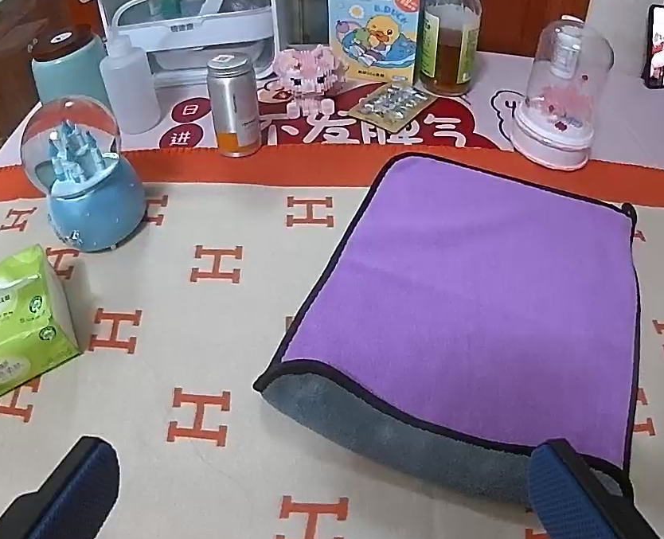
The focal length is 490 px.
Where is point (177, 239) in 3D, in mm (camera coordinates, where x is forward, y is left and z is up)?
(463, 150, 31)

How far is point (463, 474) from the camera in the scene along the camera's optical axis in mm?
307

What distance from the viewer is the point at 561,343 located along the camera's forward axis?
1.257 ft

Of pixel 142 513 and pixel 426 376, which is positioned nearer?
pixel 142 513

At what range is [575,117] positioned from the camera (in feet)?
1.675

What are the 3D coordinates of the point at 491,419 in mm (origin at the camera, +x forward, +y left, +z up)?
(342, -120, -110)

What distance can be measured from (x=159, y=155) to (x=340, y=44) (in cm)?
29.0

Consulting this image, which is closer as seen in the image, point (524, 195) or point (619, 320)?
point (619, 320)

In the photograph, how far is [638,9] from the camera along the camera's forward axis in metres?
0.655

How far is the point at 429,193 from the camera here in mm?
495

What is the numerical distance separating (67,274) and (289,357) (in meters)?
0.246

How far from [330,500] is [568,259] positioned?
0.316m

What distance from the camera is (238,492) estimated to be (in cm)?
31.1

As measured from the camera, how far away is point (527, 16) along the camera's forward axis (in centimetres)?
71.3

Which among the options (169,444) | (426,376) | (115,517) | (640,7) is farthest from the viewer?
(640,7)

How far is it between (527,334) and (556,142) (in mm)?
254

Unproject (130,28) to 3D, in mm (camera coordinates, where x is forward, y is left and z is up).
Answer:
(561, 264, 328)

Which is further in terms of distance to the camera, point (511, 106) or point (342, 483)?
point (511, 106)

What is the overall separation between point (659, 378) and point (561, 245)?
0.163 meters

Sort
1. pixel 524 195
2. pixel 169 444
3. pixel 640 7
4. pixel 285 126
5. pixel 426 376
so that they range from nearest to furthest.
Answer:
pixel 169 444
pixel 426 376
pixel 524 195
pixel 285 126
pixel 640 7

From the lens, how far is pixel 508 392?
0.355 metres

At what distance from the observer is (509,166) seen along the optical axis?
0.539m

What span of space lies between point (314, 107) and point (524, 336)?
1.251ft
